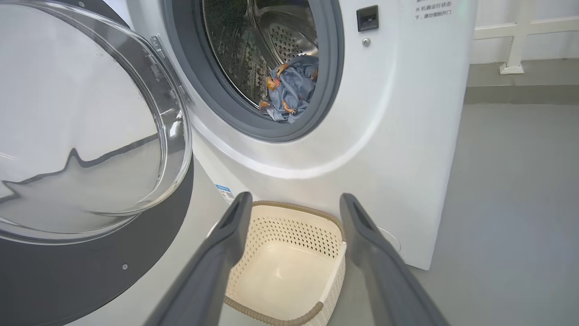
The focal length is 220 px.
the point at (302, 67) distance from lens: 0.42 m
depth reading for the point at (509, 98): 0.69 m
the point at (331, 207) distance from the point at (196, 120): 0.35 m
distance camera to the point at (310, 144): 0.38 m
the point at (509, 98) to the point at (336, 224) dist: 0.76 m
